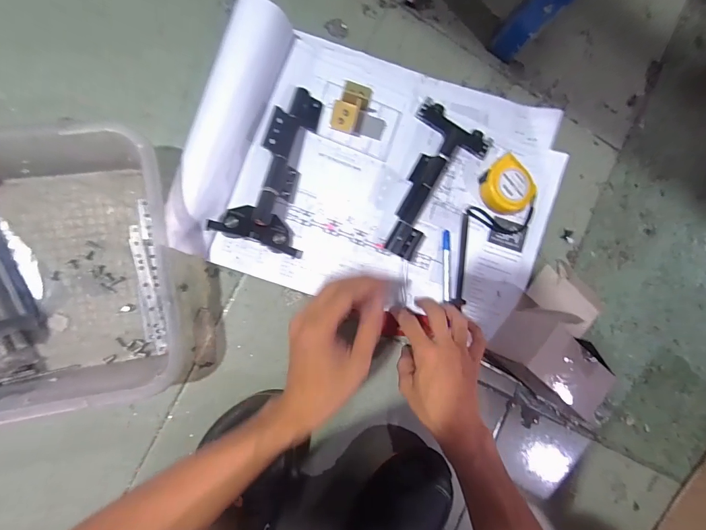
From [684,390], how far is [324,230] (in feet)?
1.94

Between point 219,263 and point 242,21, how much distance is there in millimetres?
269

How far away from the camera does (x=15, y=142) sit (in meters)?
0.36

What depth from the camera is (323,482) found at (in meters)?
0.48

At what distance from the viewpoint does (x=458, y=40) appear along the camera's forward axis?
50.4cm

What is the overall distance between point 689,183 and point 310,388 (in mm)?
626

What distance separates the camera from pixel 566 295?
52.3 cm

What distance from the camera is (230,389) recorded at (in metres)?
0.46

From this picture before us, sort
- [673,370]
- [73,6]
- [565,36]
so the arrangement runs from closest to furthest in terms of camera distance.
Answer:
[73,6], [565,36], [673,370]

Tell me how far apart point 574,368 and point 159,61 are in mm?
598

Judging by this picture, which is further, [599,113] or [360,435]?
[599,113]

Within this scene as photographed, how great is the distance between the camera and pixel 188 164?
0.41 meters

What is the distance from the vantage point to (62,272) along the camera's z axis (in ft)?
1.39

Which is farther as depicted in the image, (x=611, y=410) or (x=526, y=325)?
(x=611, y=410)

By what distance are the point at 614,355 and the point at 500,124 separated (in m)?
0.38

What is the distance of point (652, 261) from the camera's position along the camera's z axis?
556 millimetres

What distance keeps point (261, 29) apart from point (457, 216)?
1.059ft

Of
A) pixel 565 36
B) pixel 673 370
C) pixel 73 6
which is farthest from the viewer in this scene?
pixel 673 370

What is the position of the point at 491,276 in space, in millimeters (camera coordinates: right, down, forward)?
(188, 15, 511)

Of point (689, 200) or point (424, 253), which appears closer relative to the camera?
point (424, 253)

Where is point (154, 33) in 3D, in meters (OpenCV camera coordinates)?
(-0.230, -0.268, 0.438)

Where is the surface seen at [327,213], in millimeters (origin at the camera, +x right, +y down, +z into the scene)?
(-32, -65, 473)

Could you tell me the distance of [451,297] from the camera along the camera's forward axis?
50.2 cm
